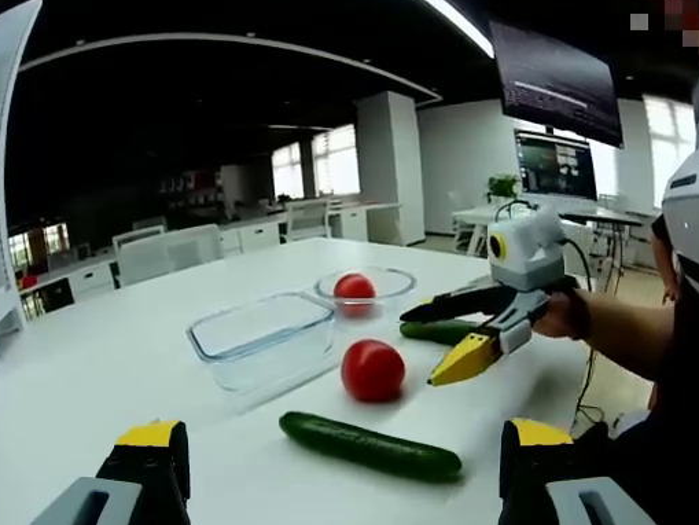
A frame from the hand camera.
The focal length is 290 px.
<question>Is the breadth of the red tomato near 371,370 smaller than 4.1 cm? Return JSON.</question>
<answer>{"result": false}</answer>
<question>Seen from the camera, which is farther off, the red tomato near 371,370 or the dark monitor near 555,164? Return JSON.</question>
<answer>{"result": "dark monitor"}</answer>
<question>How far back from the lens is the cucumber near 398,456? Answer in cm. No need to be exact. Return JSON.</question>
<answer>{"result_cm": 19}</answer>
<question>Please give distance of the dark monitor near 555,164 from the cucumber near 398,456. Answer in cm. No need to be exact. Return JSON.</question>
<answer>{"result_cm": 99}</answer>
